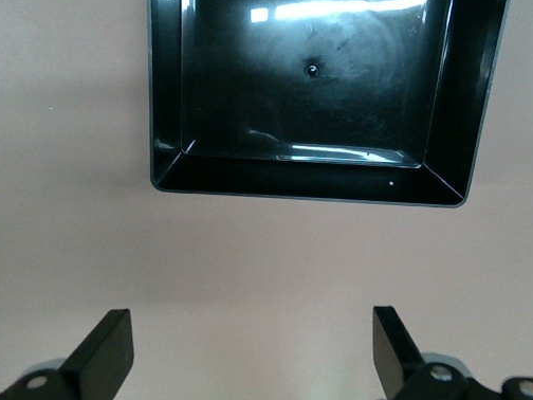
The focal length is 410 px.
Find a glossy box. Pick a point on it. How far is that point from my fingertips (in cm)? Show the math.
Where the fingertips would meet: pixel (252, 314), depth ≈ 16.4 cm
Glossy box: pixel (166, 69), depth ≈ 42.1 cm
Ahead = object depth - fingertip depth = 42.1 - 16.4 = 25.7 cm
Right of the fingertips ≈ -10.6 cm
Down from the fingertips ≈ -15.9 cm
Total distance = √(ahead² + right² + down²) = √(25.7² + (-10.6)² + (-15.9)²) = 32.0 cm
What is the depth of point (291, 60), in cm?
46.6
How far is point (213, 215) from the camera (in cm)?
52.1
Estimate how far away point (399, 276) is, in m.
0.550
